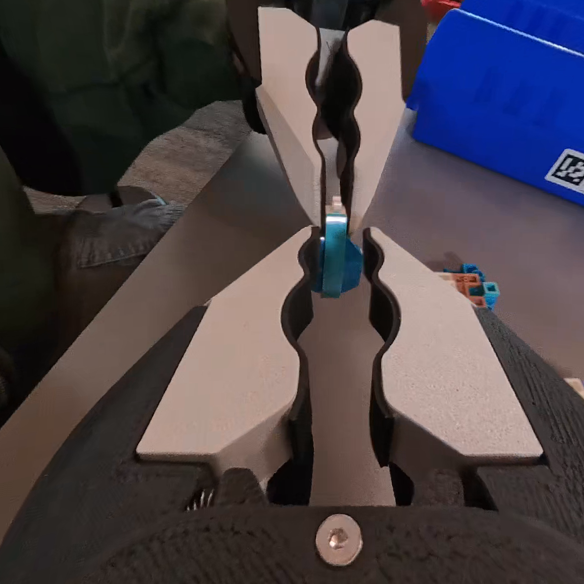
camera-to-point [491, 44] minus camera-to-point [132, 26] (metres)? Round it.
-0.04
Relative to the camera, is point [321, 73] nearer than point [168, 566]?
no
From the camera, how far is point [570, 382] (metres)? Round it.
0.19
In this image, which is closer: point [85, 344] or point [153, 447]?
point [153, 447]
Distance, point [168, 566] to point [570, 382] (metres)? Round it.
0.21
